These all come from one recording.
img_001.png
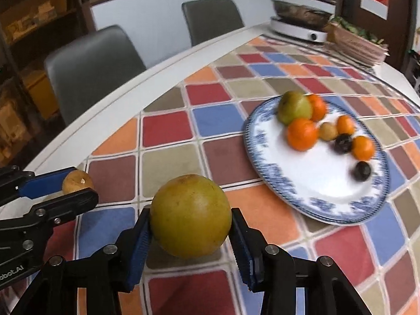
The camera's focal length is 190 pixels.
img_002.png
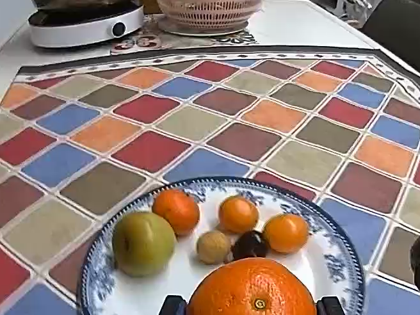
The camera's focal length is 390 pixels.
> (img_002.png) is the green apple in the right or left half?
left
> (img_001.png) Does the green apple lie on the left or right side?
right
